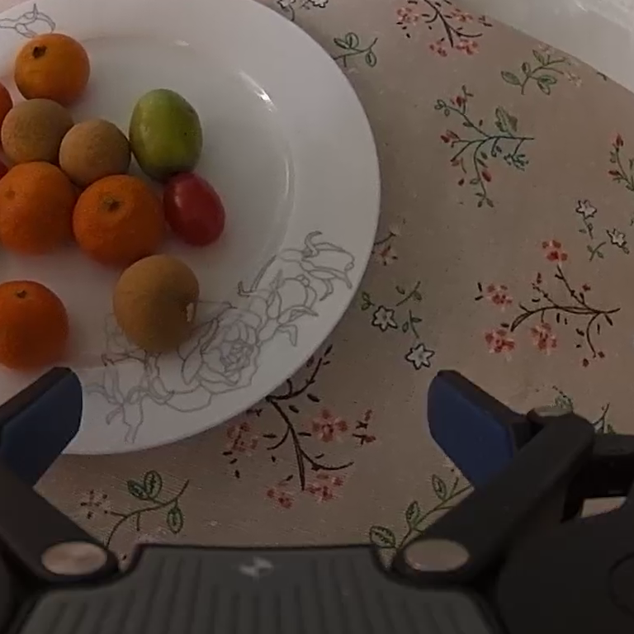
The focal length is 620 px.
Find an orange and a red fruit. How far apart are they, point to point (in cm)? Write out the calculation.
Orange: pixel (118, 212), depth ~ 19.3 cm
Red fruit: pixel (196, 216), depth ~ 20.4 cm
Gap across the image ~ 2.4 cm
Depth gap = 20.4 - 19.3 = 1.1 cm
Straight-line distance = sqrt(gap across the image**2 + depth gap**2) = sqrt(2.4**2 + 1.1**2) = 2.6 cm
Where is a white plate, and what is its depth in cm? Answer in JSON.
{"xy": [287, 138], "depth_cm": 23.1}
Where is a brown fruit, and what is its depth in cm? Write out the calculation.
Location: (154, 302)
Edges: (156, 255), (156, 352)
Size in the image = 352 - 255 = 97 px
Physical size ~ 3.0 cm
Depth = focal length * physical size / size in the image = 620 * 3.0 / 97 = 19.2 cm
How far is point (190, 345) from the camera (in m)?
0.19
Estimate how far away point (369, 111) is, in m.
0.25
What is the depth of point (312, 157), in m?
0.23
